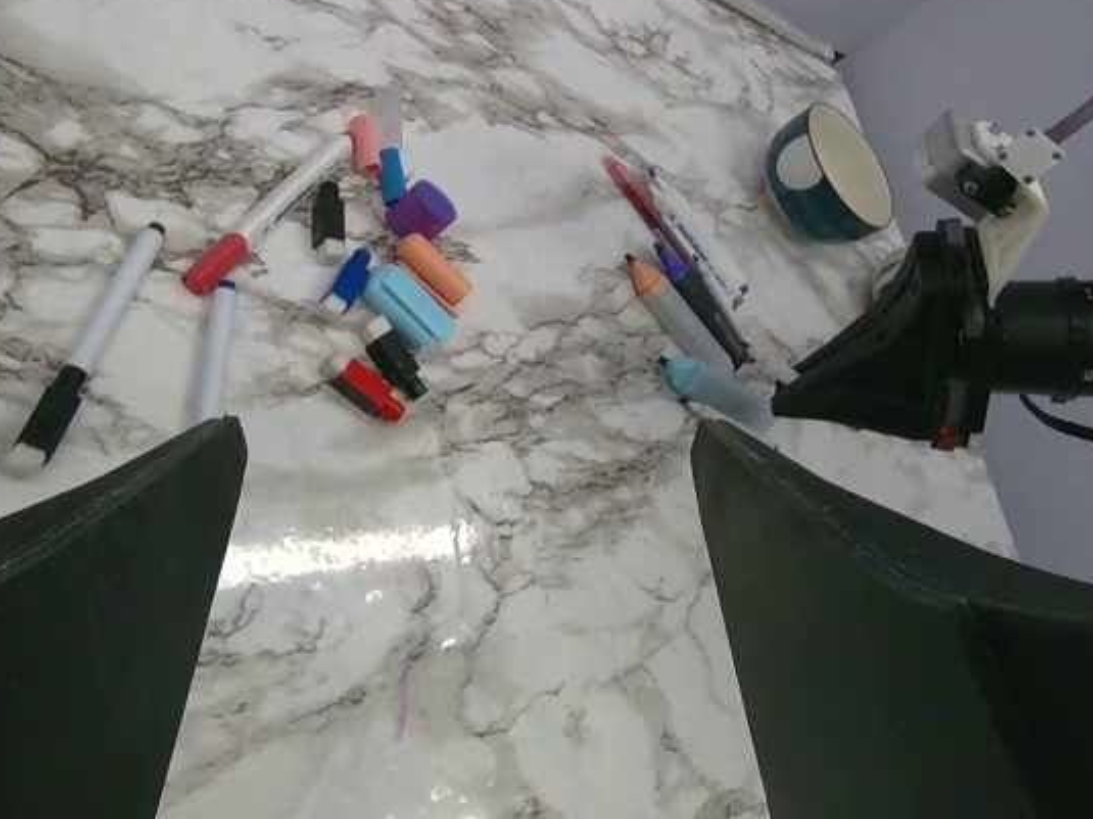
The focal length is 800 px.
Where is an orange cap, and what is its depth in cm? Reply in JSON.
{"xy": [448, 286], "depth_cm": 38.8}
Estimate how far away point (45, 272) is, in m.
0.296
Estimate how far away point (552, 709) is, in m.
0.358
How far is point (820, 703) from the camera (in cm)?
9.3
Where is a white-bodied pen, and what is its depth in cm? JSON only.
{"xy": [35, 446], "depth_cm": 26.2}
